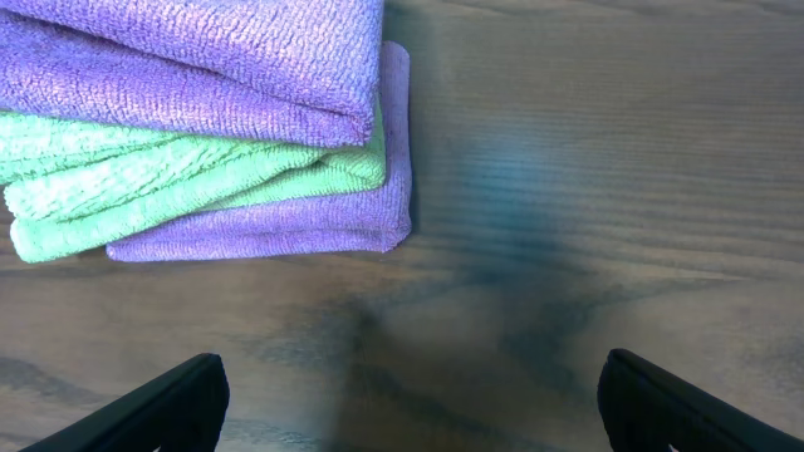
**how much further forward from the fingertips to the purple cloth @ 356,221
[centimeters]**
8.9

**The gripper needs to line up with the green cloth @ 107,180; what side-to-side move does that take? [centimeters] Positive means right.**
-11.0

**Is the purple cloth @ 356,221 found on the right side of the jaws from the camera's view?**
no

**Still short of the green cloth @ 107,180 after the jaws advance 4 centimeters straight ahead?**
yes

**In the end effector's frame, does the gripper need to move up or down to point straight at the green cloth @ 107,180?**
up

